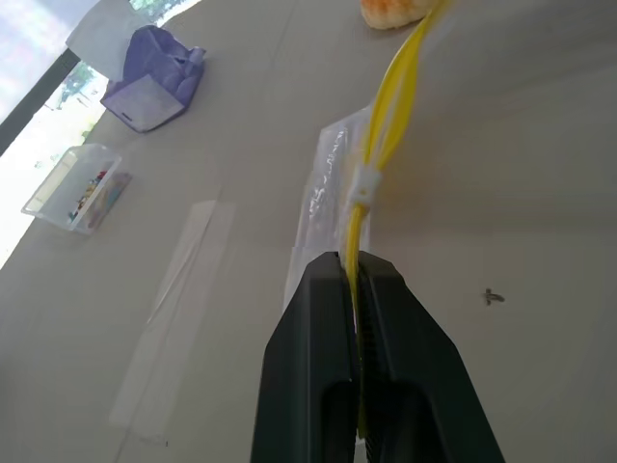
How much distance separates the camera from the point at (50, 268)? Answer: From the lens, the point at (50, 268) is about 0.431 m away.
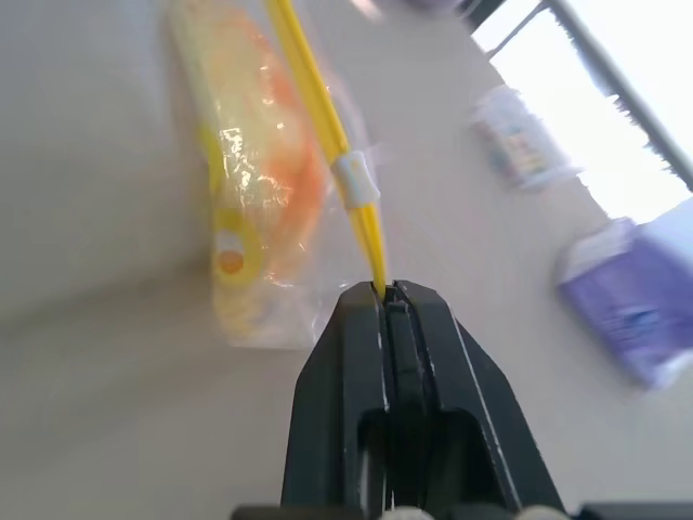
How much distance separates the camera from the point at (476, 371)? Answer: From the lens, the point at (476, 371) is about 0.067 m away.
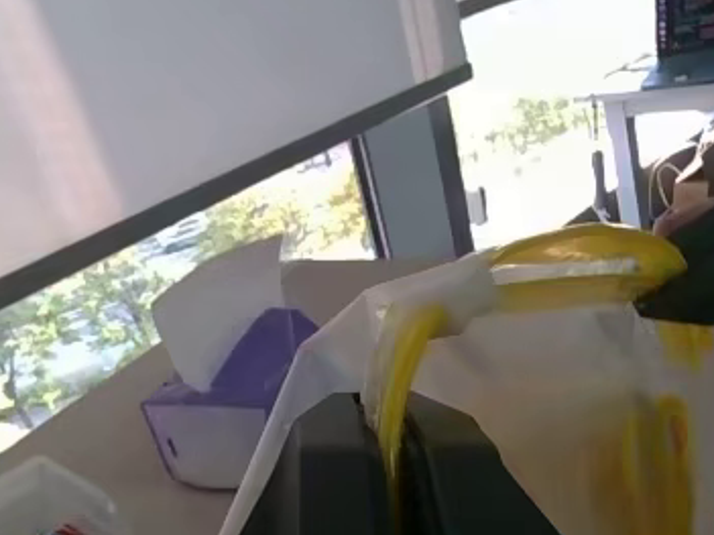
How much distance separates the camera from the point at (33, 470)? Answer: From the lens, the point at (33, 470) is about 0.470 m away.
